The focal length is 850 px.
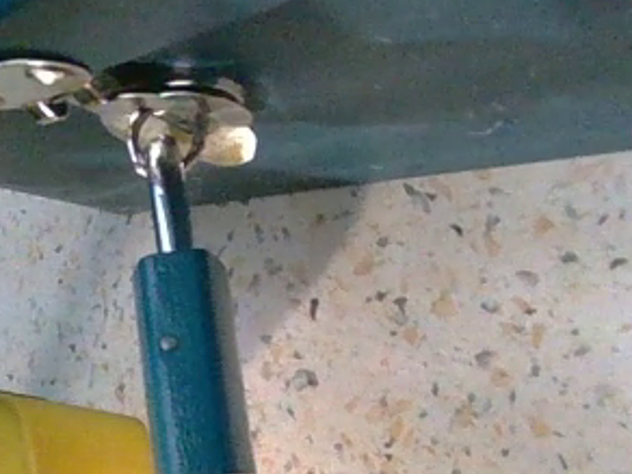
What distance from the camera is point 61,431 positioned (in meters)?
0.142

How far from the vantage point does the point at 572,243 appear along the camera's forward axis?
0.113m

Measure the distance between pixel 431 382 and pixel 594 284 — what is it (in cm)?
2.7

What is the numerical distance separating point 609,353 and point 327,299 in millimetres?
48

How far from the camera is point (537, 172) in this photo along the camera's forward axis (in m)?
0.118

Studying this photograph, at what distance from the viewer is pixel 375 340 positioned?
132mm

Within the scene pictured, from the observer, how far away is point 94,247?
193 mm

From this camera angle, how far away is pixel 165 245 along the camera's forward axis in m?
0.090

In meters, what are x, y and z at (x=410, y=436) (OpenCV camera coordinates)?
(0.014, 0.029, 0.124)

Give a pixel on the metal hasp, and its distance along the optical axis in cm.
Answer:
(102, 102), 8.9 cm

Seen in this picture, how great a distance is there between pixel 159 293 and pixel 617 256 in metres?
0.057

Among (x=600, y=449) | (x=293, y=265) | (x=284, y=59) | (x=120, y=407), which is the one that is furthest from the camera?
(x=120, y=407)

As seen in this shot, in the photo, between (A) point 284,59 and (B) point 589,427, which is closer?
(A) point 284,59

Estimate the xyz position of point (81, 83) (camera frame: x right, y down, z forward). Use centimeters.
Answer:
(-2.4, -1.5, 8.4)

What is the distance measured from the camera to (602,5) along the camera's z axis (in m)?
0.070

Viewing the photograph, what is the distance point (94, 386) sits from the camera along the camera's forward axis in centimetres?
18.3

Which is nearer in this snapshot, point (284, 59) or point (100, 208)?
point (284, 59)
